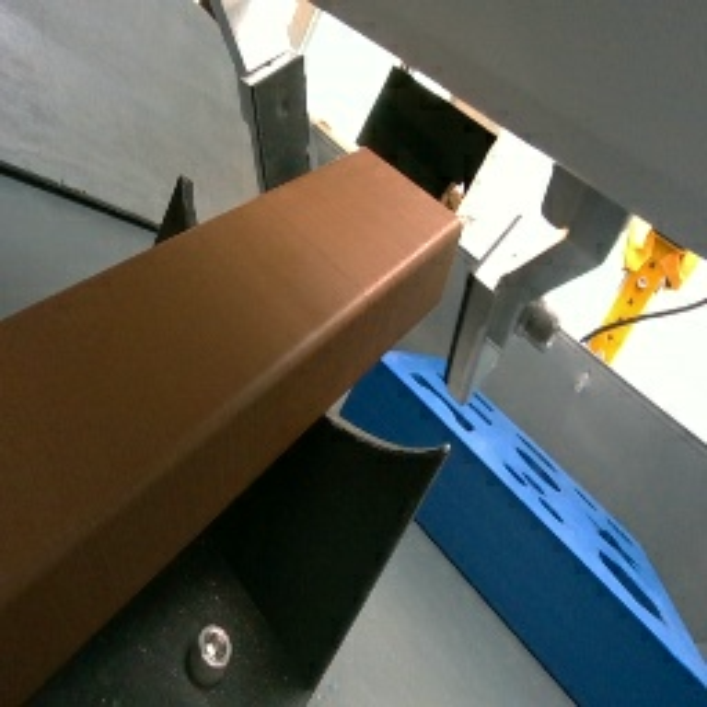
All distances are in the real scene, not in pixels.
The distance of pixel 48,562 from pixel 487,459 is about 237 millimeters.
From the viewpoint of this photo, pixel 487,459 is 262 millimeters away.
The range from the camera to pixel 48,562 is 67 millimeters.
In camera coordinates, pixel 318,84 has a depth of 2667 millimeters.
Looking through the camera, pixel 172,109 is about 387 millimeters away.
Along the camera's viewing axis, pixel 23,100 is 272 millimeters out.
